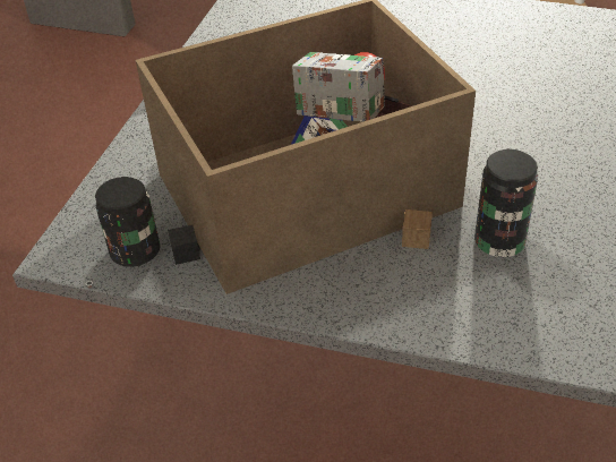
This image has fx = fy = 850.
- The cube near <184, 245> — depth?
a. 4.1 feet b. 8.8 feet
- a.
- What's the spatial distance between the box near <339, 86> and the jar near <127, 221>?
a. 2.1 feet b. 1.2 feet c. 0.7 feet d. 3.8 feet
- b.
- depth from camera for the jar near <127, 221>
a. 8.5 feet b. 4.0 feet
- b.
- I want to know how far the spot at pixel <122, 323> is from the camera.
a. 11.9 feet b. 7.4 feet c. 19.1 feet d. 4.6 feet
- b.
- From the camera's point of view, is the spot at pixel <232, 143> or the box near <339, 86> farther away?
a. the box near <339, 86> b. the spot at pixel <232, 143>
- b.
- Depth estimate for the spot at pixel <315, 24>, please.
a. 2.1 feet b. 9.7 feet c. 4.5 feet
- c.
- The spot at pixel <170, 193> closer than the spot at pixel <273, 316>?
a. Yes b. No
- b.
